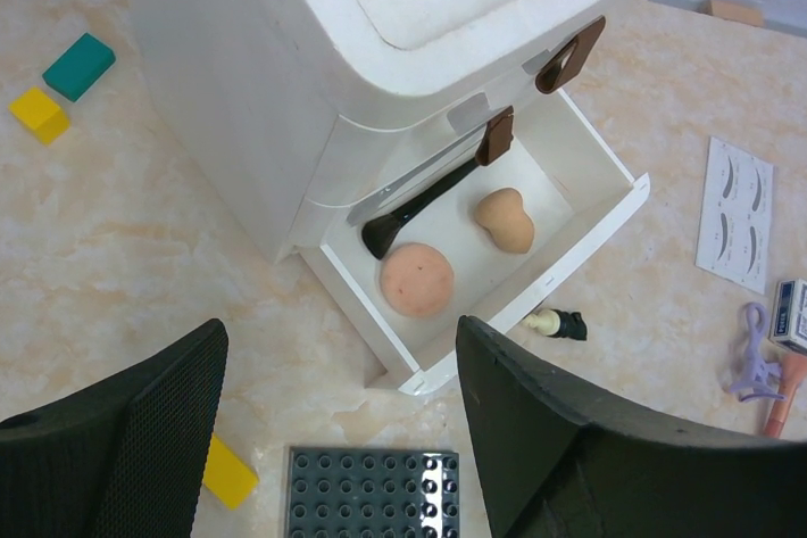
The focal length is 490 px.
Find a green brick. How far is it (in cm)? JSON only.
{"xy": [80, 66], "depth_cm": 36.8}
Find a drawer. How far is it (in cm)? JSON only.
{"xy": [579, 188], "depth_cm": 42.4}
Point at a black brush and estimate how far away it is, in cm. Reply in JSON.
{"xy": [381, 230], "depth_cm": 38.3}
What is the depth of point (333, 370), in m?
0.37
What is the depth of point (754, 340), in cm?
45.8
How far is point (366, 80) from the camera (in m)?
0.14
